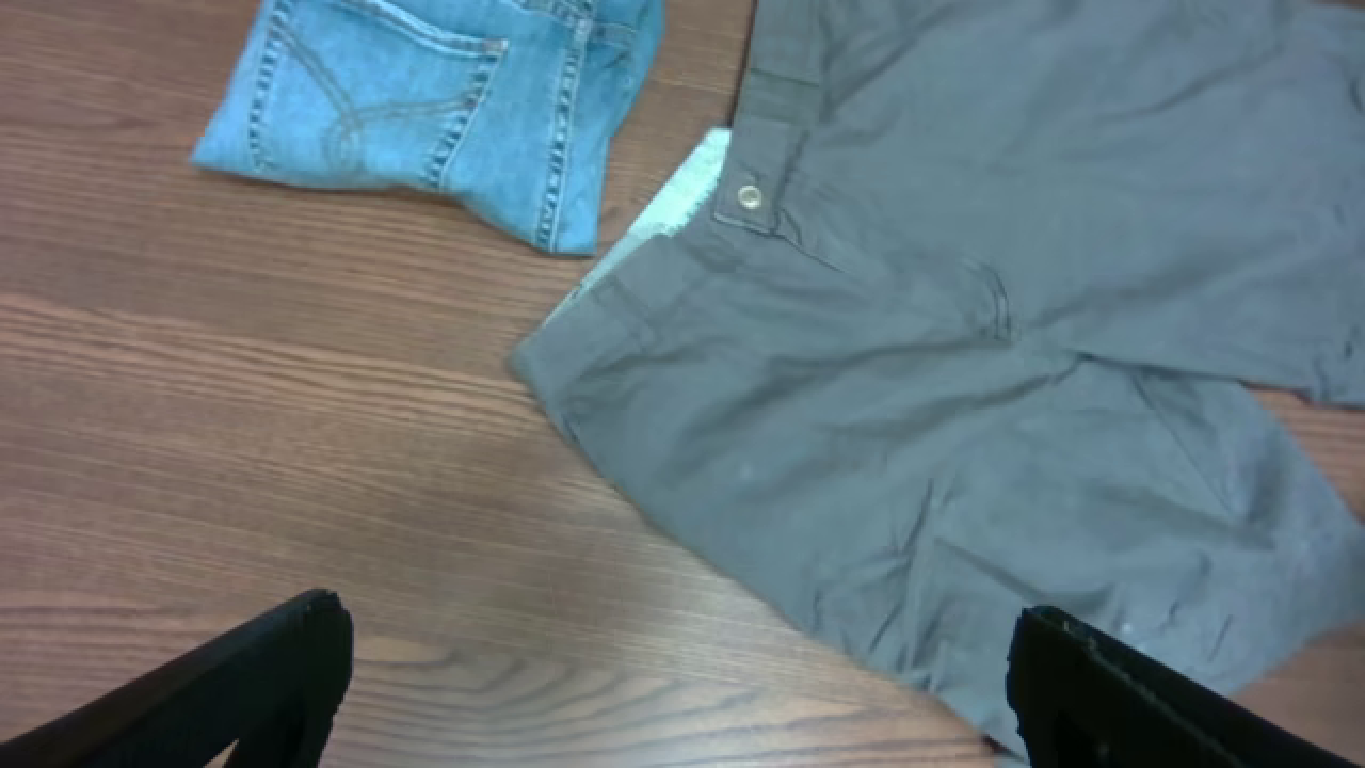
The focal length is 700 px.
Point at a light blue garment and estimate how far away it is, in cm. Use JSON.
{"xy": [457, 99], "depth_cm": 39.3}
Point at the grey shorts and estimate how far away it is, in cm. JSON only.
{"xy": [892, 380], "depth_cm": 45.1}
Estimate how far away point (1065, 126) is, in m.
0.482
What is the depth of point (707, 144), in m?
0.459
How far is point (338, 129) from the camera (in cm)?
38.8
